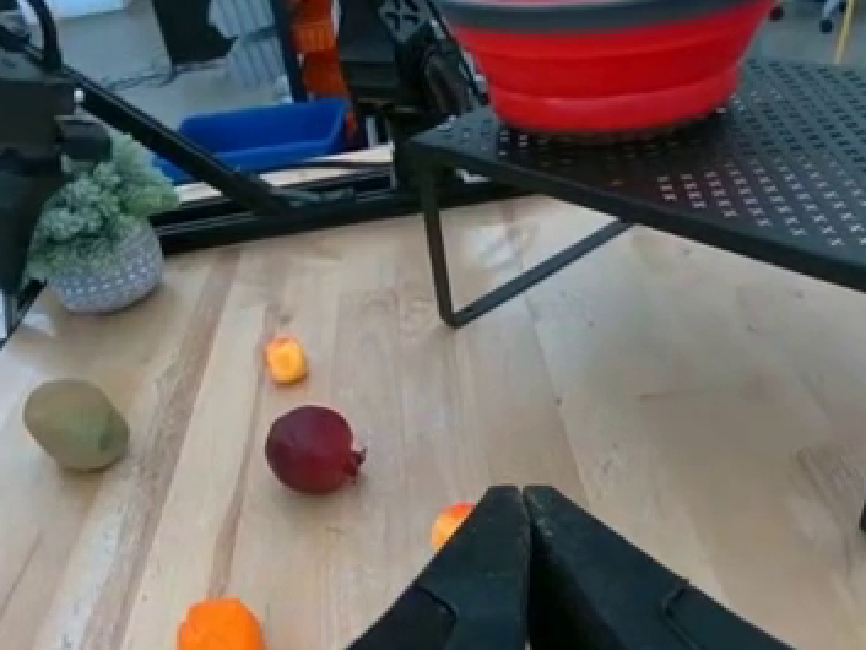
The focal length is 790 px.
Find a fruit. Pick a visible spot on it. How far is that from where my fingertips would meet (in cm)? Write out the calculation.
Where the fingertips would meet: at (515, 518), depth ~ 10.9 cm
Fruit: at (315, 459), depth ~ 42.4 cm
Ahead = object depth - fingertip depth = 42.4 - 10.9 = 31.5 cm
Right of the fingertips ~ -7.7 cm
Down from the fingertips ~ 2.2 cm
Straight-line distance = sqrt(ahead**2 + right**2 + down**2) = sqrt(31.5**2 + (-7.7)**2 + 2.2**2) = 32.5 cm
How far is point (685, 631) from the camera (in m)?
0.065
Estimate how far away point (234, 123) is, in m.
2.600
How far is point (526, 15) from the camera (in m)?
0.372
